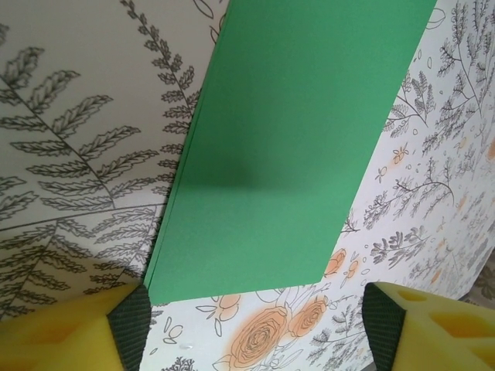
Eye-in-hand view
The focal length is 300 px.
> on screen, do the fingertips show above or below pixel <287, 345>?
above
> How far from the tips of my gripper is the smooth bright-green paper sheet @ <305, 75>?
~2.9 in
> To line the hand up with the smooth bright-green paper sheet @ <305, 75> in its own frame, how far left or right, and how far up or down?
0.7 in to the right; 2.4 in up
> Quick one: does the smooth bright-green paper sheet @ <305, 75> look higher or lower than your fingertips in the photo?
higher
